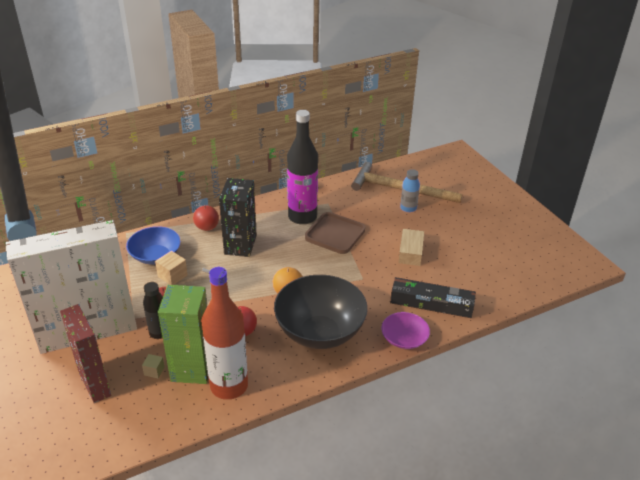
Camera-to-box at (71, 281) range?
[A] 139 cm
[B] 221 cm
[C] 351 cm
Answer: A
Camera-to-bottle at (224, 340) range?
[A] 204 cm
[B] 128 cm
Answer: B
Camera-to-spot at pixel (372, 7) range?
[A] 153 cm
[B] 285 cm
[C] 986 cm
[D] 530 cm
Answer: D
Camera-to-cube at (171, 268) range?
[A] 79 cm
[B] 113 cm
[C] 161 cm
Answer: C
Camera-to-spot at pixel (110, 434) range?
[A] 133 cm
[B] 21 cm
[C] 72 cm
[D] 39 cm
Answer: A
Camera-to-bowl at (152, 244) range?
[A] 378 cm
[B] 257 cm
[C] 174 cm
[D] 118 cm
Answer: C
